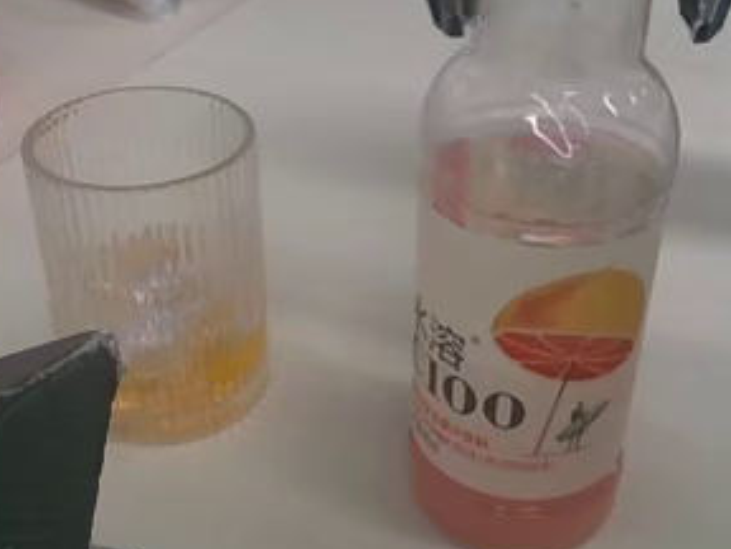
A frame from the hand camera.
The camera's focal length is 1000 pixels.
For this image, is the camera closer to point column 557, row 181 or not, when compared with point column 95, row 194? Yes or no?
yes
I want to know how far point column 115, row 138 is from the camera.
33 centimetres
How much is the distance from point column 557, row 181 to point column 440, row 435?
8 centimetres
How far does the camera sit from point column 440, row 435?
27 centimetres
Give the 3D distance separating point column 552, row 252 and point column 123, row 31.
44 centimetres
Based on this photo, what's the distance between point column 115, row 138 and point column 95, row 194?
6 centimetres
camera to point column 123, row 31 distance pls
60 centimetres
What's the camera depth reading for point column 513, row 357?
24 centimetres
